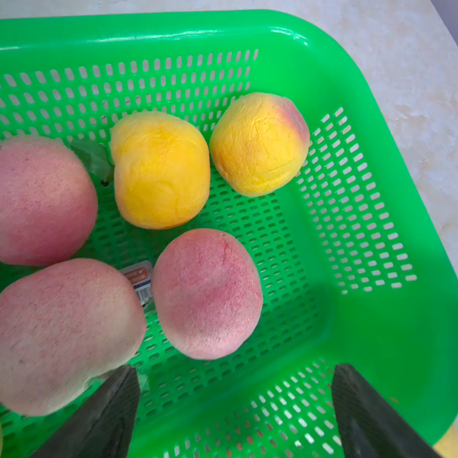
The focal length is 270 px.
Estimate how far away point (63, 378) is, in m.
0.124
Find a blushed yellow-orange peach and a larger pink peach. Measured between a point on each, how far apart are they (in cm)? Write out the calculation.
Blushed yellow-orange peach: pixel (259, 140), depth ≈ 18.5 cm
Larger pink peach: pixel (22, 200), depth ≈ 13.7 cm
Gap across the image ≈ 13.4 cm
Depth gap = 18.5 - 13.7 = 4.8 cm
Straight-line distance = √(gap across the image² + depth gap²) = √(13.4² + 4.8²) = 14.2 cm
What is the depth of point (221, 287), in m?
0.155
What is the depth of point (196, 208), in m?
0.186
